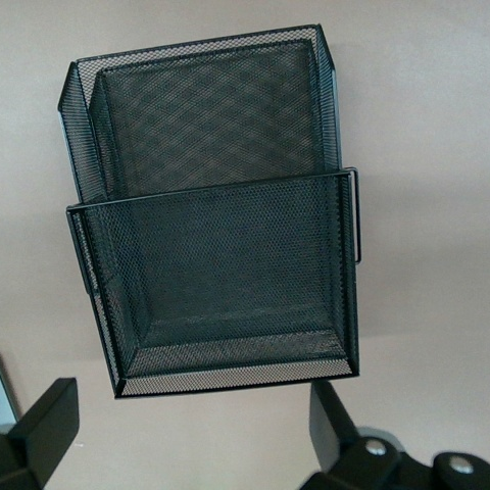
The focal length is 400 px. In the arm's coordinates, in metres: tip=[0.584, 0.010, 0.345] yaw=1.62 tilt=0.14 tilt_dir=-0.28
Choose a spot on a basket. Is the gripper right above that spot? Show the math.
Basket: at (213, 225)
Where the gripper would land: (225, 225)
Offset right in the picture ~ -0.015 m
Offset up in the picture ~ 0.001 m
Picture right, in the arm's axes = (cos(yaw), sin(yaw)) = (cos(1.62), sin(1.62)) = (-0.049, 0.999)
Picture up, in the arm's axes = (-sin(yaw), cos(yaw)) = (-0.999, -0.049)
Move = offset right * picture right + offset up * picture up = -0.015 * (-0.049, 0.999) + 0.001 * (-0.999, -0.049) = (0.000, -0.015) m
Goal = tip + move = (0.584, 0.010) + (0.000, -0.015) = (0.584, -0.005) m
Length of the move = sqrt(0.000**2 + (-0.015)**2) = 0.015 m
Lined up (within 0.02 m)? 0.015 < 0.02, so yes
